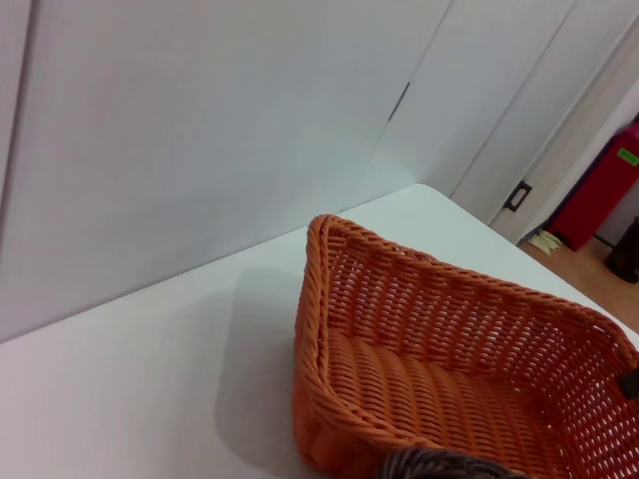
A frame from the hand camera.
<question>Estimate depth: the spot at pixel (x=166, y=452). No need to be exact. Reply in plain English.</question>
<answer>The depth is 41 cm.</answer>
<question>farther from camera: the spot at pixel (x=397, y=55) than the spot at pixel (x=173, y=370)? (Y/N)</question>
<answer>Y</answer>
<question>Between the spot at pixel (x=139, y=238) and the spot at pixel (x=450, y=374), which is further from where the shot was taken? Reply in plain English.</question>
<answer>The more distant is the spot at pixel (x=450, y=374).</answer>
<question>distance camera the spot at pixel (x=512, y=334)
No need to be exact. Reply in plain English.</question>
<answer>Roughly 56 cm from the viewpoint.</answer>
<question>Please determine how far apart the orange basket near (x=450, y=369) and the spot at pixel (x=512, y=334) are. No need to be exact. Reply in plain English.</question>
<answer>They're about 6 cm apart.</answer>
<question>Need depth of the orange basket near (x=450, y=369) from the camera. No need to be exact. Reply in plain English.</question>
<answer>Around 57 cm.</answer>
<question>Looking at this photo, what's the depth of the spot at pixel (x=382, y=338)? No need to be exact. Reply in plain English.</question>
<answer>Roughly 55 cm.</answer>
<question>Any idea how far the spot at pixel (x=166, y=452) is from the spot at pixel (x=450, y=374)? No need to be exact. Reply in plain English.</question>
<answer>27 cm</answer>
